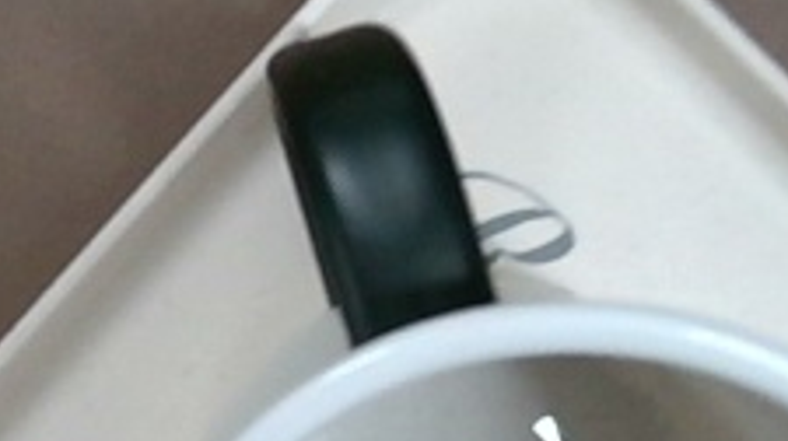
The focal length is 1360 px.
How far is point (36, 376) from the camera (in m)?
0.21
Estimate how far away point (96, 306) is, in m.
0.21
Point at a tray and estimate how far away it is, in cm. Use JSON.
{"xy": [649, 162], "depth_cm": 20.6}
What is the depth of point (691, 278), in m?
0.21
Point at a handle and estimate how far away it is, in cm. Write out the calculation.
Position in the image: (362, 127)
Endpoints: (299, 202), (450, 156)
Size in pixels = √((450 − 299)² + (202 − 156)²) = 158 px
True size ≈ 1.6 cm
Distance from the camera = focal length × true size ÷ size in pixels = 1360 × 1.6 ÷ 158 = 13.8 cm
